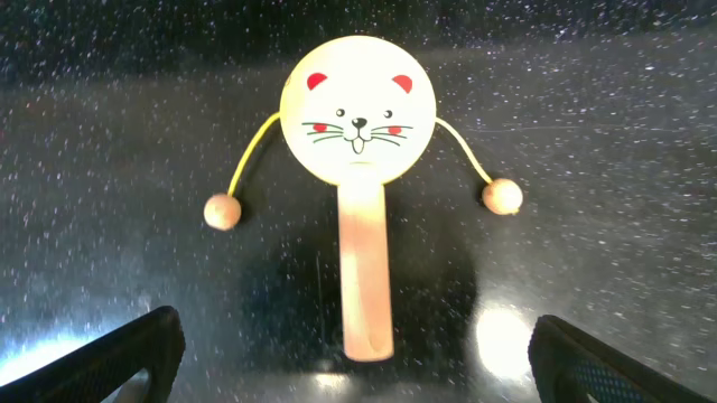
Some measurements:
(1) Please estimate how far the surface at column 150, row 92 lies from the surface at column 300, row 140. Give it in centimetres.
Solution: About 6.7 centimetres.
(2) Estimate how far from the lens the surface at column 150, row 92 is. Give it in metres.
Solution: About 0.146 metres.
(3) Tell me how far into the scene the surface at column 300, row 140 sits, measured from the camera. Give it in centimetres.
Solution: About 13.4 centimetres.
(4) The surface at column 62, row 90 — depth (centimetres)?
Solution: About 14.6 centimetres.
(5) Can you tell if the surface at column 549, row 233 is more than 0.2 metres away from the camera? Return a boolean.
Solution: False
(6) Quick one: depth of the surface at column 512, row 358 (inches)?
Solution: About 5.4 inches.
